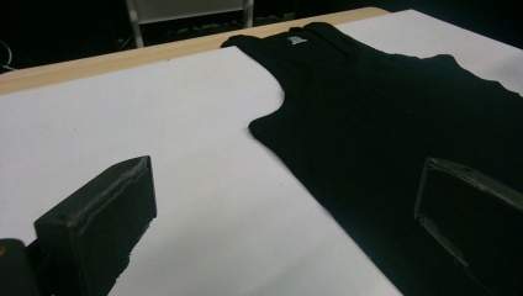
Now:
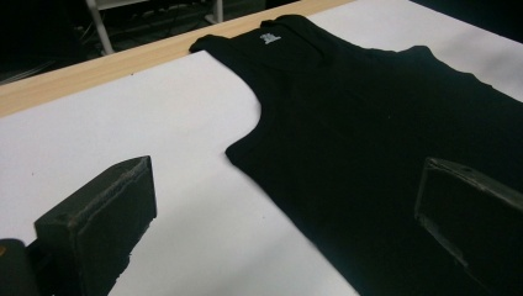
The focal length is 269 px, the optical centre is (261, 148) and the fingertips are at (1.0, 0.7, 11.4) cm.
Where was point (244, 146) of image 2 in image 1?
[266, 123]
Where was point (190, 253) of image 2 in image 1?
[209, 207]
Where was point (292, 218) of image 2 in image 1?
[309, 188]
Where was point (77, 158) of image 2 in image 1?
[114, 121]
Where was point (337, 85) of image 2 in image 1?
[359, 82]
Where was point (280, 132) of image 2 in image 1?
[301, 115]
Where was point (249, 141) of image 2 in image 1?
[271, 119]
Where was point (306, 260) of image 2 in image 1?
[320, 225]
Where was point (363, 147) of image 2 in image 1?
[381, 134]
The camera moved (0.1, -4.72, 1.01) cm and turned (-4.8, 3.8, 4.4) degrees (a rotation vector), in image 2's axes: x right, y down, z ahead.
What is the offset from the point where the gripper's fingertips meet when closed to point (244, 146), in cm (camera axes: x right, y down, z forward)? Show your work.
In image 1: (266, 123)
Lens distortion: small
Corrected for the turn = (266, 123) rotated by (4.8, -3.8, -4.4) degrees = (245, 100)
Parallax in y = 100 - 146 = -46 px
Pixels from centre = 100 - 148 = -48 px
Depth = (focal length * move down - pixels from centre * move ahead) / parallax = (269 * (-4.72) - (-48) * 1.01) / (-46) = (-1269.68 - (-48.48)) / (-46) = -1221.2 / (-46) = 26.5 cm
Right of the camera = (x - centre x) * depth / focal length = (244 - 261) * 26.5 / 269 = -1.7 cm
Down from the camera = (y - centre y) * depth / focal length = (146 - 148) * 26.5 / 269 = -0.2 cm
From the fingertips = (right, down, depth) - fingertips = (-1.7, -0.2, 26.5) - (1.0, 0.7, 11.4) = (-2.7, -0.9, 15.1) cm
Between the fingers? no
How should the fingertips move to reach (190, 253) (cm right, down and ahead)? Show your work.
In image 1: (209, 207)
Lens distortion: small
Corrected for the turn = (209, 207) rotated by (4.8, -3.8, -4.4) degrees = (195, 189)
Parallax in y = 189 - 253 = -64 px
Pixels from centre = 189 - 148 = 41 px
Depth = (focal length * move down - pixels from centre * move ahead) / parallax = (269 * (-4.72) - 41 * 1.01) / (-64) = (-1269.68 - 41.41) / (-64) = -1311.09 / (-64) = 20.5 cm
Right of the camera = (x - centre x) * depth / focal length = (190 - 261) * 20.5 / 269 = -5.4 cm
Down from the camera = (y - centre y) * depth / focal length = (253 - 148) * 20.5 / 269 = 8.0 cm
From the fingertips = (right, down, depth) - fingertips = (-5.4, 8.0, 20.5) - (1.0, 0.7, 11.4) = (-6.4, 7.3, 9.1) cm
Between the fingers? no
